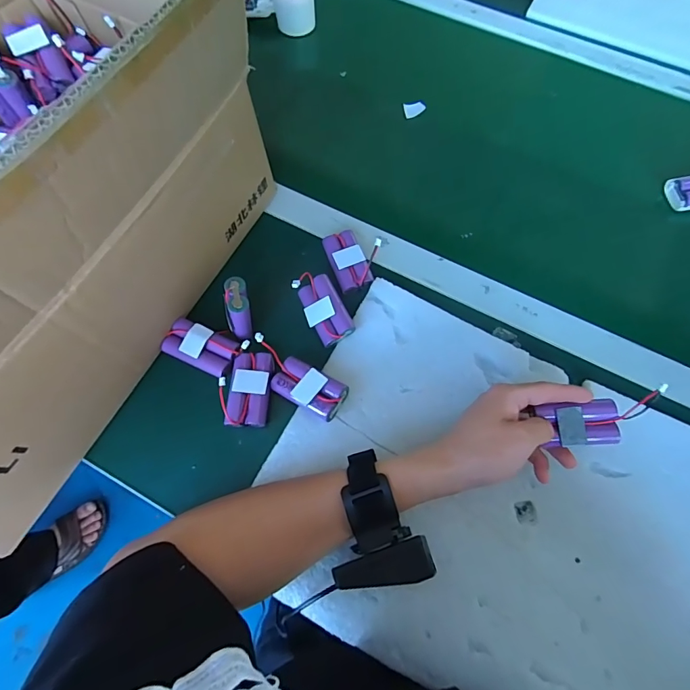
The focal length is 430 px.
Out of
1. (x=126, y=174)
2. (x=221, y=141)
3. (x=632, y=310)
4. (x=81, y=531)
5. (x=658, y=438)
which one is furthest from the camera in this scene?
(x=632, y=310)

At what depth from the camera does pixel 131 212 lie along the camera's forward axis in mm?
283

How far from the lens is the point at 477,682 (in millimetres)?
325

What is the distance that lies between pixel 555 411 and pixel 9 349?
0.379m

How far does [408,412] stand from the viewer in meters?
0.395

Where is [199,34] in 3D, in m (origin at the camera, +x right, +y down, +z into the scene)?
(-0.087, -0.185, 0.242)

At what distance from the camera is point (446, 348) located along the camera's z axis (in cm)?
41.1

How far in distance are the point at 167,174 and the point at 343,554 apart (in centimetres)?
31.8

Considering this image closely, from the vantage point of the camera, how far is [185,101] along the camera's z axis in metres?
0.269

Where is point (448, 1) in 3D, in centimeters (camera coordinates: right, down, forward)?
(15.9, -53.0, 60.4)

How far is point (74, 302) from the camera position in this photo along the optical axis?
277mm

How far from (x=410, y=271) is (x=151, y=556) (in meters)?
0.333

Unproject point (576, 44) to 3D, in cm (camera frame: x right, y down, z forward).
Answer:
(33.3, -43.3, 56.3)

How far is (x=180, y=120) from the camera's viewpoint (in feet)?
0.898

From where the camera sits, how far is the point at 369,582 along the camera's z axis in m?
0.323

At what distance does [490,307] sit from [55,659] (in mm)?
414

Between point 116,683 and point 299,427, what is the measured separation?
0.193 metres

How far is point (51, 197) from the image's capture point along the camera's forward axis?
8.34 inches

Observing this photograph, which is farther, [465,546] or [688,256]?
[688,256]

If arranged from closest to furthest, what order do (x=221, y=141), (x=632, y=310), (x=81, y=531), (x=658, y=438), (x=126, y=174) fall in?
(x=126, y=174) → (x=221, y=141) → (x=658, y=438) → (x=81, y=531) → (x=632, y=310)

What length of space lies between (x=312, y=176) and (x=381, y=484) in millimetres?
737

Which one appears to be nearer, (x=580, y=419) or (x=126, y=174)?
(x=126, y=174)

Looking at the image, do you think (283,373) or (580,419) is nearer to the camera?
(580,419)
